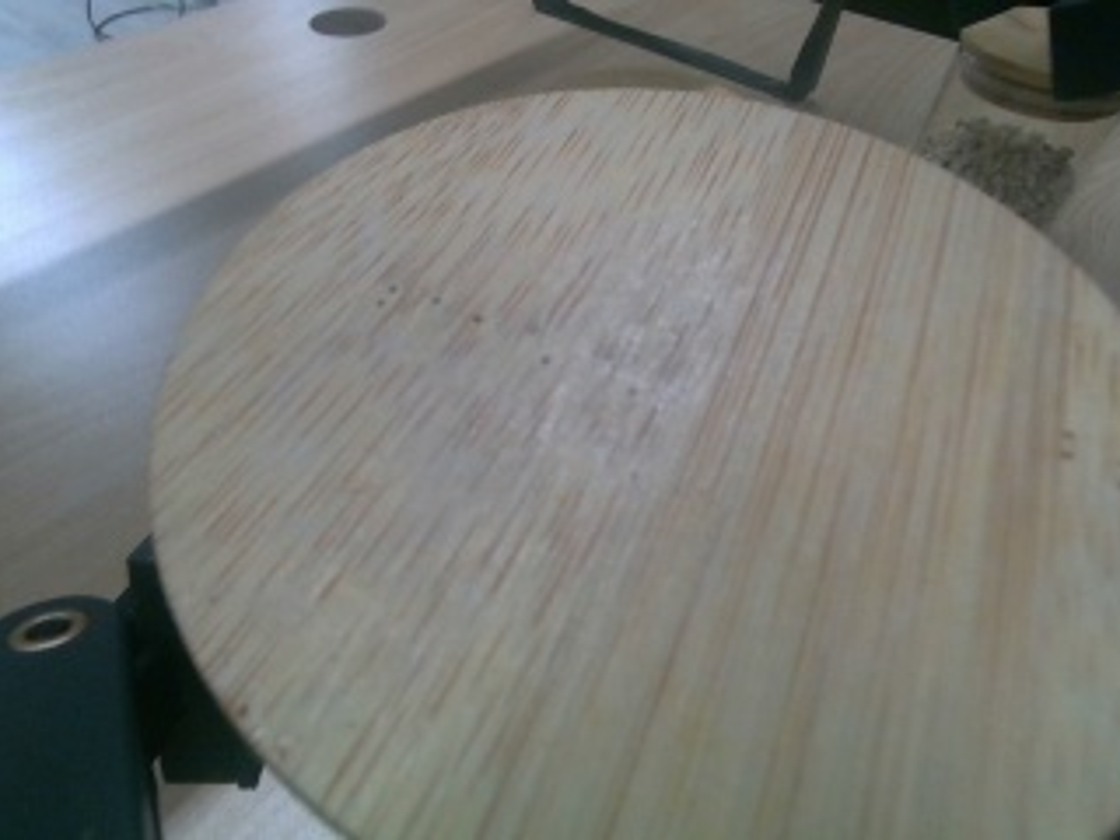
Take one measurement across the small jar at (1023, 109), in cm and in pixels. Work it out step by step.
Actual size ≈ 6.0 cm
Edges: (955, 65), (1090, 153)
Apparent size = √((1090 − 955)² + (153 − 65)²) = 161 px
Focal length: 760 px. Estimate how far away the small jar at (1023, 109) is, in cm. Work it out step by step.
Depth = focal length × actual size ÷ apparent size = 760 × 6.0 ÷ 161 = 28.3 cm
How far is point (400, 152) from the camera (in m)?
0.060
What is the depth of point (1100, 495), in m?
0.041
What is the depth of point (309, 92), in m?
0.414
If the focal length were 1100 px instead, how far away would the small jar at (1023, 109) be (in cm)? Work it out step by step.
Depth = focal length × actual size ÷ apparent size = 1100 × 6.0 ÷ 161 = 41.0 cm
